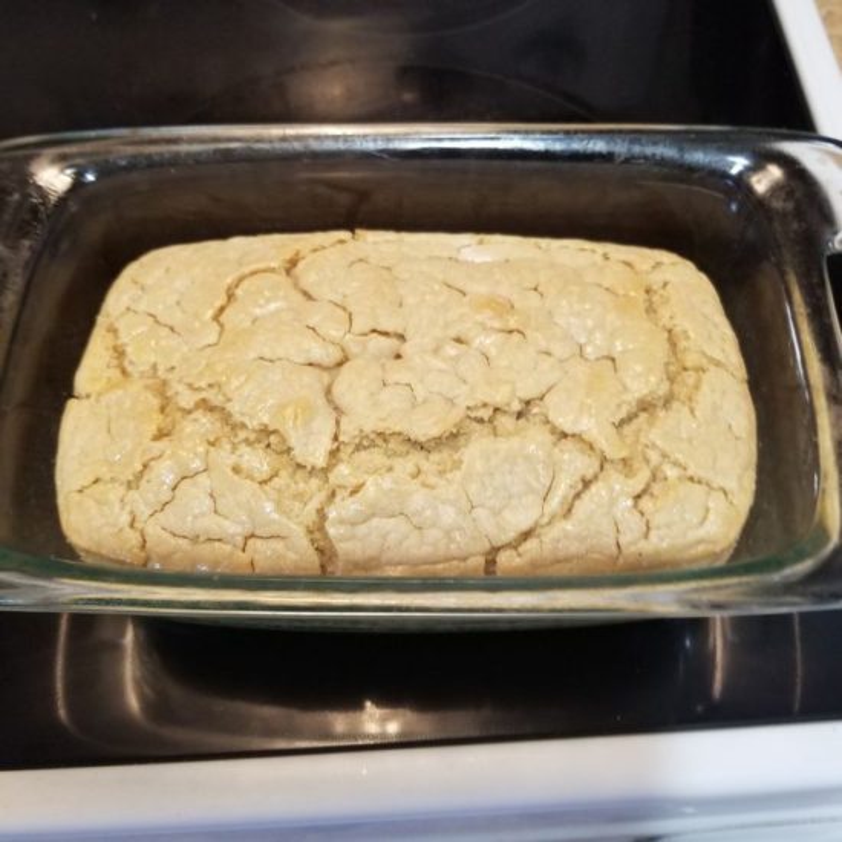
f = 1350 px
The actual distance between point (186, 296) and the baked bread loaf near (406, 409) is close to 8 cm.
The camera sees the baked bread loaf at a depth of 39 cm.
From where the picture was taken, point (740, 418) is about 40 cm away.
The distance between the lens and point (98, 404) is 40 cm.
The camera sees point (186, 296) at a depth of 42 cm.
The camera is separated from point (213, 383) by 40 cm.
